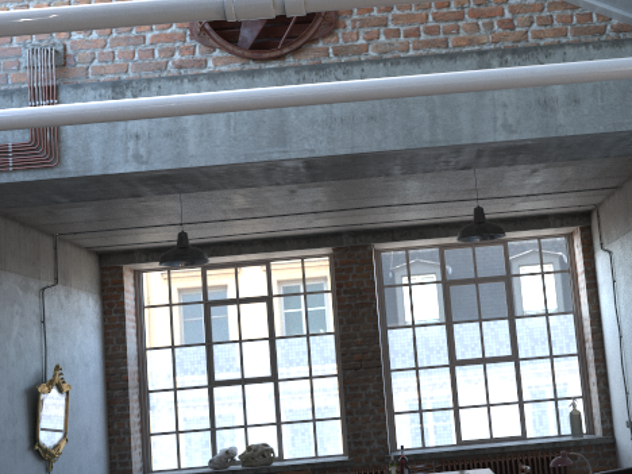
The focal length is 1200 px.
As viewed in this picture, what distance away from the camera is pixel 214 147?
8424 millimetres

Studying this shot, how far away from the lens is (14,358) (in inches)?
507

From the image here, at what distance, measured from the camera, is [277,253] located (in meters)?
16.8

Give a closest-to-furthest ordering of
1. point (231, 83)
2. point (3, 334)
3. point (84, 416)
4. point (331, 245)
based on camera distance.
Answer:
point (231, 83), point (3, 334), point (84, 416), point (331, 245)

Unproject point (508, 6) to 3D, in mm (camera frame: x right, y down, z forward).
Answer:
(1388, -1666, 8501)

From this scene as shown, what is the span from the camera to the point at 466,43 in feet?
27.9

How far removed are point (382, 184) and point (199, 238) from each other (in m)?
4.05

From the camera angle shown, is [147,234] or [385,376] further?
[385,376]

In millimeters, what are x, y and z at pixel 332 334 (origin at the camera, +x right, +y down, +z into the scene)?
(251, 1390, 17334)

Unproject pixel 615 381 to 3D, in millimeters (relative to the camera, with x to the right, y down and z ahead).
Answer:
(3937, 1903, 15651)

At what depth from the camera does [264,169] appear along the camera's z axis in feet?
28.6

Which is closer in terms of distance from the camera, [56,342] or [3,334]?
[3,334]

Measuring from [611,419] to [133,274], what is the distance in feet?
23.0

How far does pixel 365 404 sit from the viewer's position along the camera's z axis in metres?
16.4

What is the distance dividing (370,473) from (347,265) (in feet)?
9.24

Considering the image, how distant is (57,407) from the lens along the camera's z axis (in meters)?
14.0

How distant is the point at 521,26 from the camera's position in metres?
8.48

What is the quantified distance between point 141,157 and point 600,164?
230 inches

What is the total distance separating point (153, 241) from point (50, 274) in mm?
1900

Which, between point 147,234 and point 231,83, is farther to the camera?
point 147,234

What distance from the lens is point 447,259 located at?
1734 cm

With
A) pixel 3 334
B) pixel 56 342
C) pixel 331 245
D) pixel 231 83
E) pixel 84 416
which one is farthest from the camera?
pixel 331 245

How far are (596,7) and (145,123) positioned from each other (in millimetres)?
3297
